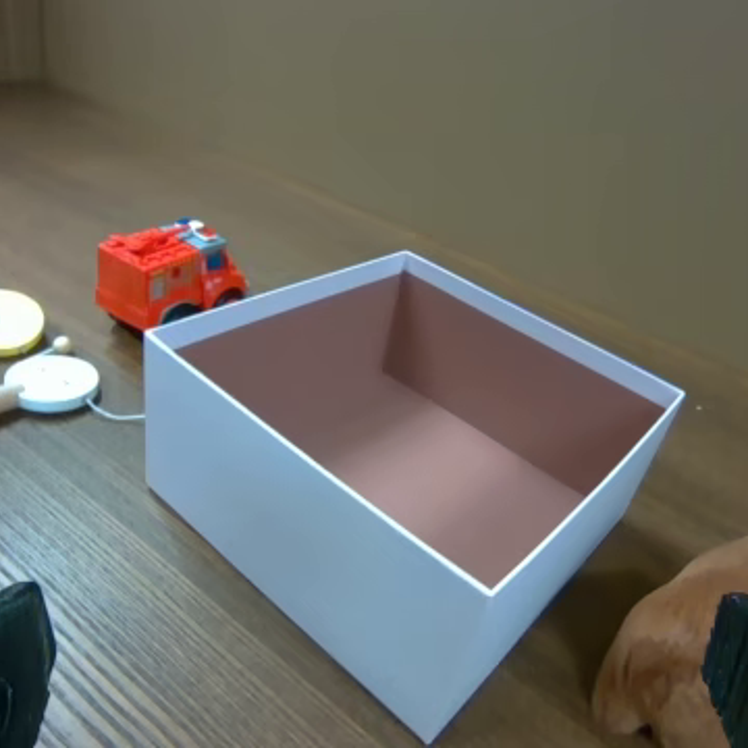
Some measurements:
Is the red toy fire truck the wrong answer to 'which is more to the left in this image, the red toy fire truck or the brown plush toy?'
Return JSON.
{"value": "no"}

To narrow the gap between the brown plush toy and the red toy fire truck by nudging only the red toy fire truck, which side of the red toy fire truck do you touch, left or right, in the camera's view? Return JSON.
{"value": "left"}

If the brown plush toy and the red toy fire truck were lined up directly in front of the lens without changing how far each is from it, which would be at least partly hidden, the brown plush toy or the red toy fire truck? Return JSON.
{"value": "the red toy fire truck"}

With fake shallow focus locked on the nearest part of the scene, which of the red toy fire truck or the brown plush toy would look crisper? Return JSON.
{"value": "the brown plush toy"}

